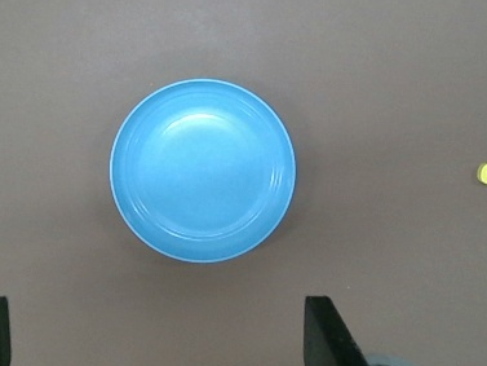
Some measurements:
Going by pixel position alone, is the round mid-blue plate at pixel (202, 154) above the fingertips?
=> Yes.
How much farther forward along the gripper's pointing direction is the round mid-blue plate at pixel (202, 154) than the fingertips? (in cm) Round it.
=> Something like 39 centimeters.
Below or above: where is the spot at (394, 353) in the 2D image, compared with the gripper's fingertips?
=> In the 2D image, the spot at (394, 353) is below the gripper's fingertips.
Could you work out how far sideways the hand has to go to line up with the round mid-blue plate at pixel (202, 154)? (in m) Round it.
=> 0.02 meters to the right, approximately.
